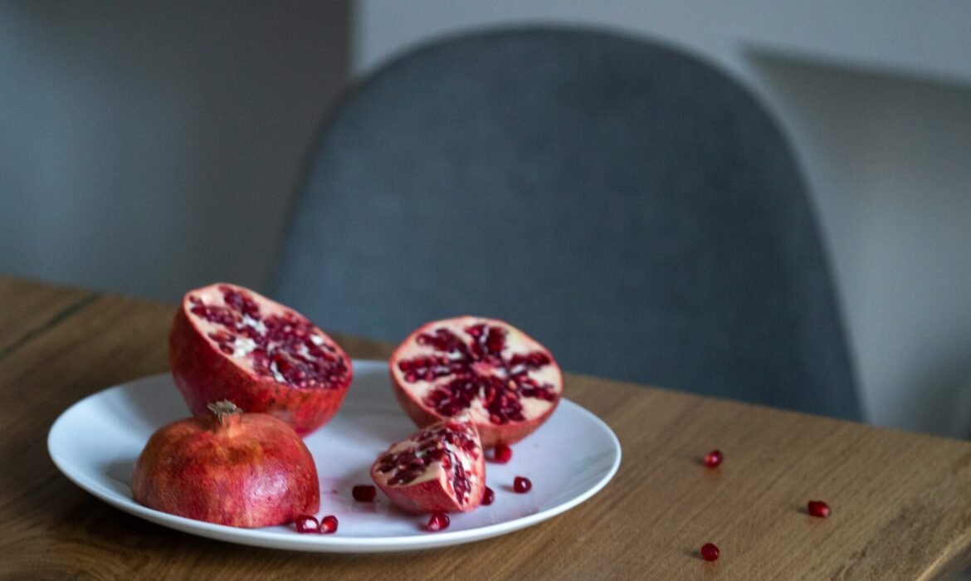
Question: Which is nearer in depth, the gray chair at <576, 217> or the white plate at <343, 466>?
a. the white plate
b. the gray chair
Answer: a.

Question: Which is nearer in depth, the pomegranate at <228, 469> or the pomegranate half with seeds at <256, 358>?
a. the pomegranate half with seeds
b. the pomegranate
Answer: b.

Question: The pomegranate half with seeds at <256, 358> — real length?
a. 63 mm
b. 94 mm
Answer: b.

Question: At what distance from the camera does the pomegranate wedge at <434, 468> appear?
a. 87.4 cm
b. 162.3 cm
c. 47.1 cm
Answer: a.

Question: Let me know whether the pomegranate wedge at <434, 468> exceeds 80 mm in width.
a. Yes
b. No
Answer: b.

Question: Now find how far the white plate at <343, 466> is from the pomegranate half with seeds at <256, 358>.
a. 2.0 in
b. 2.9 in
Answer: b.

